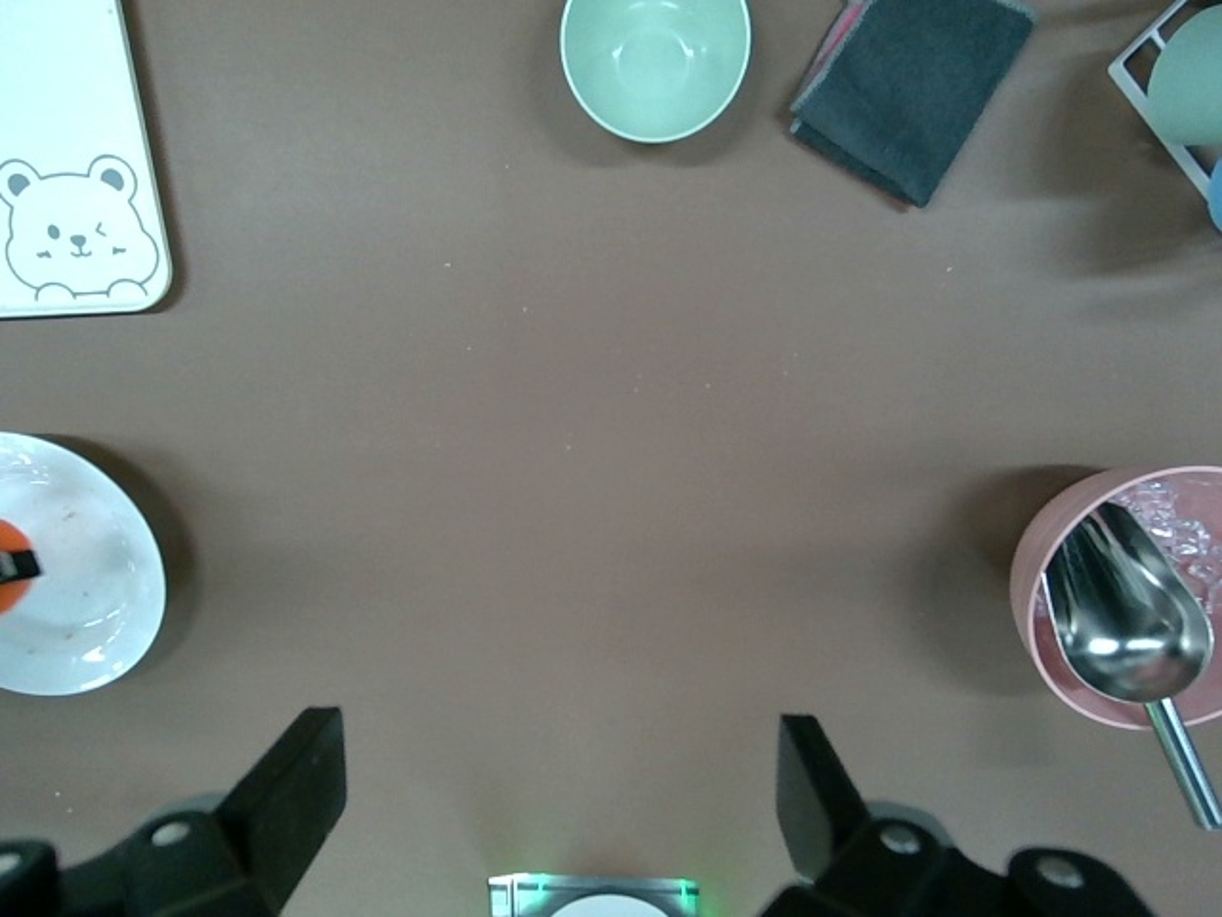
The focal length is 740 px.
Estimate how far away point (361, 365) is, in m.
0.57
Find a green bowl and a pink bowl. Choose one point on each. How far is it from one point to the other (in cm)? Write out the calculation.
Green bowl: at (657, 63), depth ≈ 51.2 cm
Pink bowl: at (1037, 556), depth ≈ 52.3 cm
Offset across the image ≈ 43.9 cm
Depth offset = 52.3 - 51.2 = 1.1 cm
Total distance = √(offset across the image² + depth offset²) = √(43.9² + 1.1²) = 43.9 cm
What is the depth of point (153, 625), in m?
0.60
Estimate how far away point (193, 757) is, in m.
0.67
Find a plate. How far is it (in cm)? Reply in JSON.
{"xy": [67, 572], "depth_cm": 61.6}
